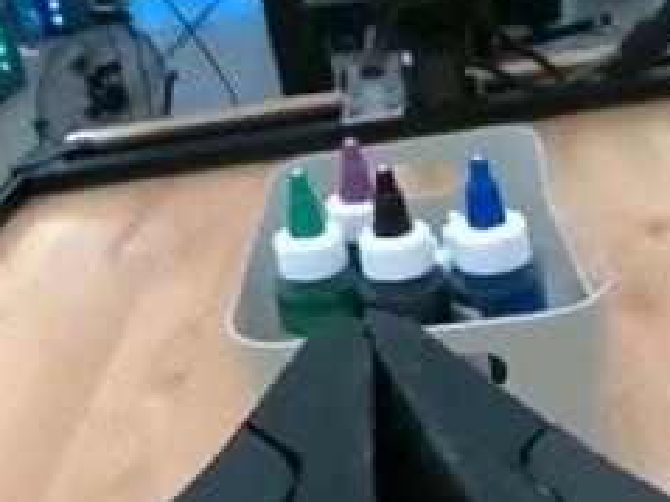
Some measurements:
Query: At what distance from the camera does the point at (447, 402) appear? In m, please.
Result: 0.08 metres
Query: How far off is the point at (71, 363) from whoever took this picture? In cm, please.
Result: 51 centimetres
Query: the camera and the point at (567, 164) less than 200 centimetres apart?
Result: yep
